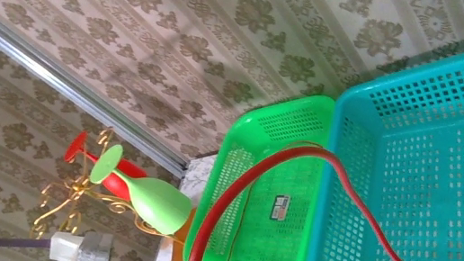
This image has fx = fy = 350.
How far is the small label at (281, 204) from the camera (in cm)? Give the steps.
Real span: about 5.2 cm
Opposite edges: (277, 219), (284, 195)
Span in pixels = sqrt((284 - 277)^2 + (219 - 195)^2) = 25 px
Depth = focal length * real span / span in pixels = 350 * 5.2 / 25 = 72.8 cm
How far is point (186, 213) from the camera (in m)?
0.619
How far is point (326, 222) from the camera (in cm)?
50.8
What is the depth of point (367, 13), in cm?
50.9
